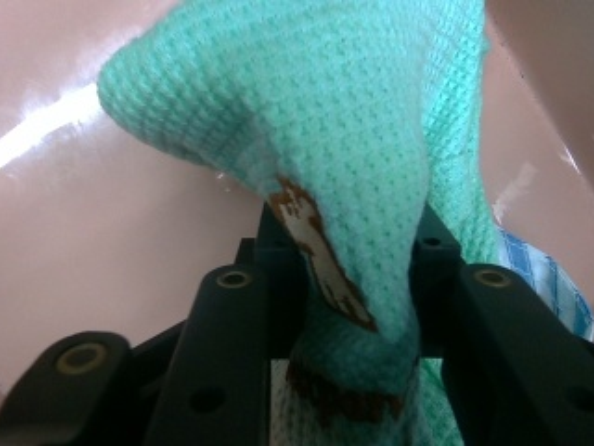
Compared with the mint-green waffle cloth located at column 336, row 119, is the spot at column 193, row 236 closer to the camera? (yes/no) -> no
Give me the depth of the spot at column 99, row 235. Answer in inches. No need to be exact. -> 5in
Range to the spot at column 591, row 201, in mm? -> 128mm
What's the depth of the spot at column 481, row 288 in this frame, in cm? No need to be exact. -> 7cm
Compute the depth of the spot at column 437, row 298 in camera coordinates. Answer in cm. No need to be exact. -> 8cm
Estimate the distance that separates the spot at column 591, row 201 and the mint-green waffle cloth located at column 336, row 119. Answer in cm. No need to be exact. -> 11cm
